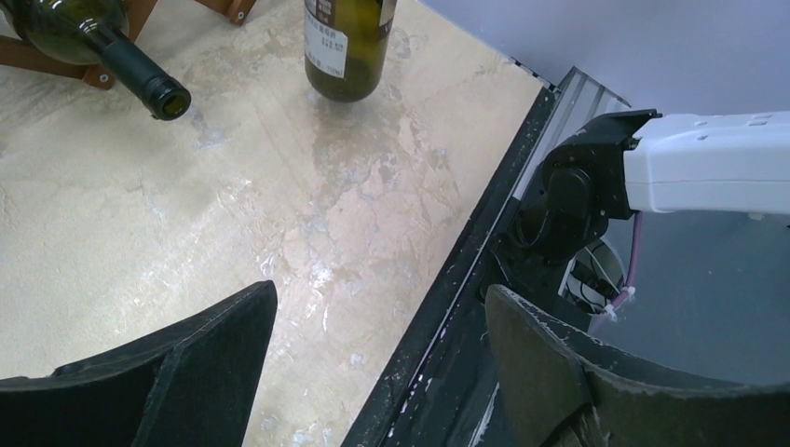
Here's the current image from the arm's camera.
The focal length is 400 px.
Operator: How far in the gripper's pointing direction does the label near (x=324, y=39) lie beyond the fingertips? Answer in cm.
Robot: 25.3 cm
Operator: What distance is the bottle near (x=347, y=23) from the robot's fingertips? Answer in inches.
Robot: 9.8 in
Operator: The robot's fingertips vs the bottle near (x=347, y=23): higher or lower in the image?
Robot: Lower
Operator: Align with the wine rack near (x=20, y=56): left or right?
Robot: Left
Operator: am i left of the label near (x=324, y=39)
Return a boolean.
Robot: False
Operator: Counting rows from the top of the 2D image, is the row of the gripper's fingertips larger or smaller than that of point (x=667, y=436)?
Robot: Smaller
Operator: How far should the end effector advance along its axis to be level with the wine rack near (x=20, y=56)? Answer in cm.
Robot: 21.3 cm
